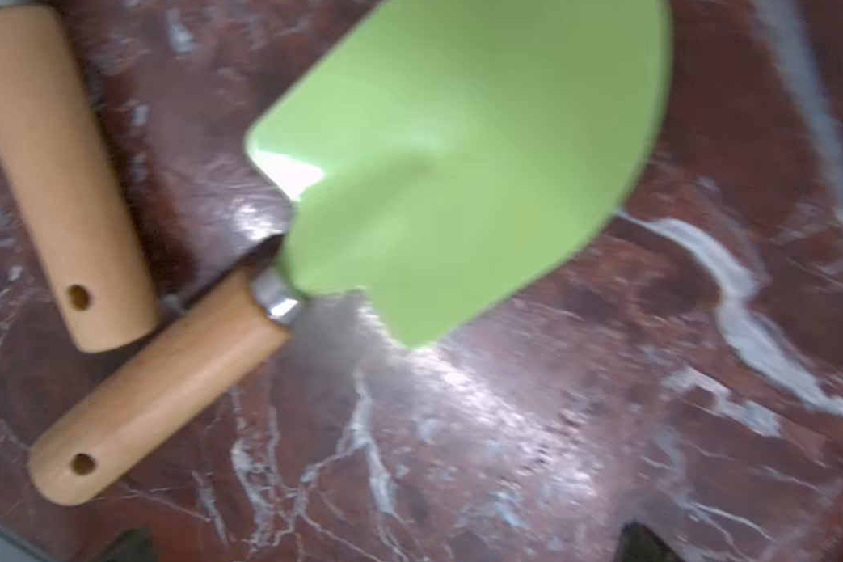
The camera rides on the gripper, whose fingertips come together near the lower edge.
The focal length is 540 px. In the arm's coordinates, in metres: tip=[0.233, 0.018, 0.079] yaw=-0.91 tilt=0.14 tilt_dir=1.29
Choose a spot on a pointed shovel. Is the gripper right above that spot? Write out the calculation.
Pointed shovel: at (457, 143)
Going straight down, the gripper lands at: (402, 353)
Offset right in the picture ≈ 0.013 m
Offset up in the picture ≈ 0.056 m
Picture right, in the arm's axes = (cos(yaw), sin(yaw)) = (cos(-0.91), sin(-0.91)) = (0.614, -0.790)
Picture up, in the arm's axes = (-sin(yaw), cos(yaw)) = (0.790, 0.614)
Move = offset right · picture right + offset up · picture up = 0.013 · (0.614, -0.790) + 0.056 · (0.790, 0.614) = (0.052, 0.024) m
New position = tip + move = (0.233, 0.018) + (0.052, 0.024) = (0.285, 0.042) m
Distance to move = √(0.052² + 0.024²) = 0.057 m
Lined up (within 0.02 m)? 0.057 ≥ 0.02, so no
